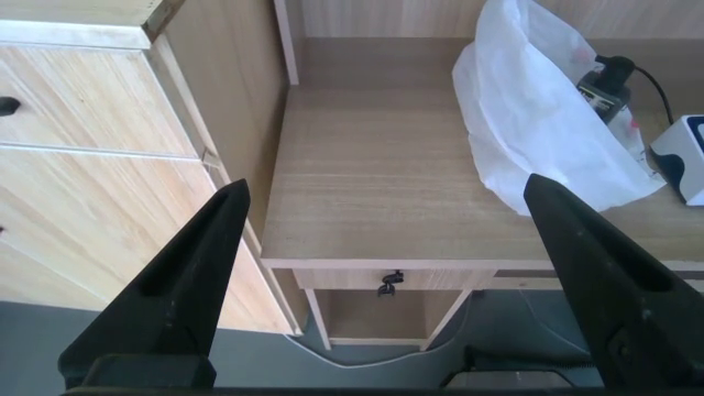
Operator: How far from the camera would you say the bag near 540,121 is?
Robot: around 41.5 centimetres
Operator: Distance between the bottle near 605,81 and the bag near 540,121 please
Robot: around 11.2 centimetres
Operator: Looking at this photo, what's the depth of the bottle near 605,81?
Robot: around 44.1 centimetres
